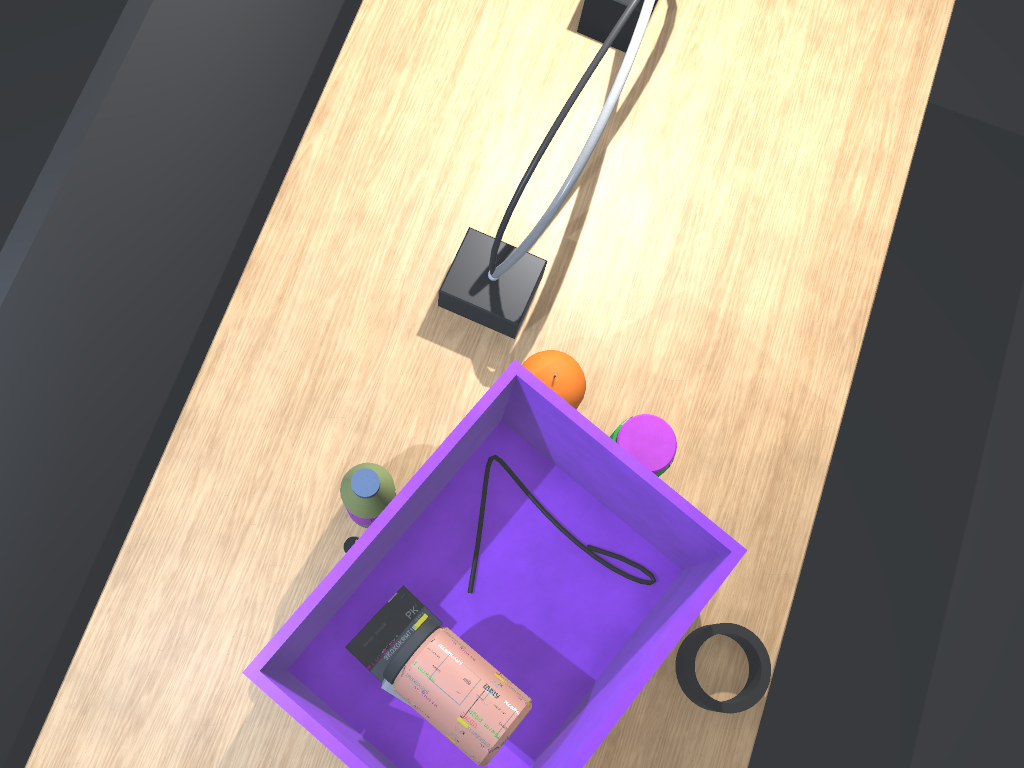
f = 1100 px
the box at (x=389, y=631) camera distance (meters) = 1.2
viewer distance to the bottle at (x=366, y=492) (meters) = 1.1
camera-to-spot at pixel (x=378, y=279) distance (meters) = 1.4
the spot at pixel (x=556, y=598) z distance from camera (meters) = 1.3
